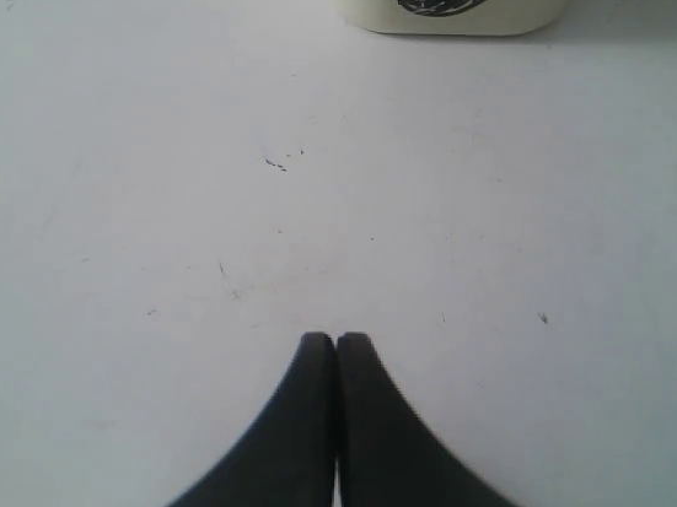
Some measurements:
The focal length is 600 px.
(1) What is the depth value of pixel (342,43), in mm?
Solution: 347 millimeters
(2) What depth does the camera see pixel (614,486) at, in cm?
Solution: 19.7 centimeters
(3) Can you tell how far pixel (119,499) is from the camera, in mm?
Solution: 191 millimeters
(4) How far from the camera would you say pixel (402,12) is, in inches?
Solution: 13.0 inches
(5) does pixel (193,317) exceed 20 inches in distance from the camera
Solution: nope
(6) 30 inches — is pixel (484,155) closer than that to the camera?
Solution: yep
